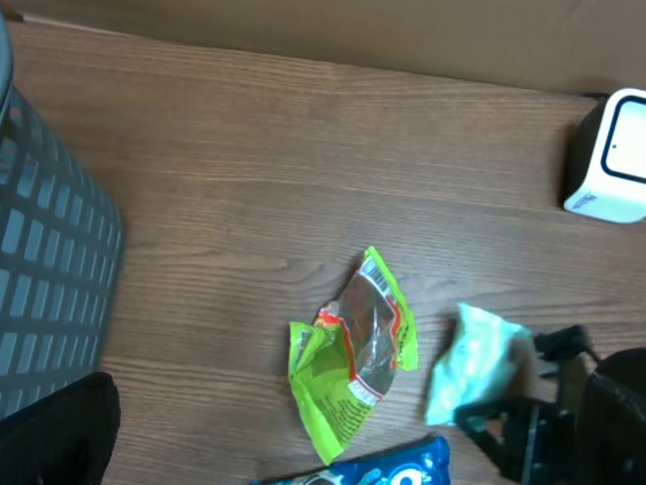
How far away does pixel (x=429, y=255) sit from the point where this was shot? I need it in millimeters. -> Around 488 millimeters.
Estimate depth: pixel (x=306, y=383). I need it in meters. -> That's 0.413 meters.
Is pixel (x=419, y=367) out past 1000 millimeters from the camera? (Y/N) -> N
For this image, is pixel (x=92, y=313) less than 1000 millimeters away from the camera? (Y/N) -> Y
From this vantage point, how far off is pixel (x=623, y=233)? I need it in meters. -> The depth is 0.496 meters.
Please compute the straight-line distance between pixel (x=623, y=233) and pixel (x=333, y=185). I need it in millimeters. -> Around 347 millimeters, point to point.
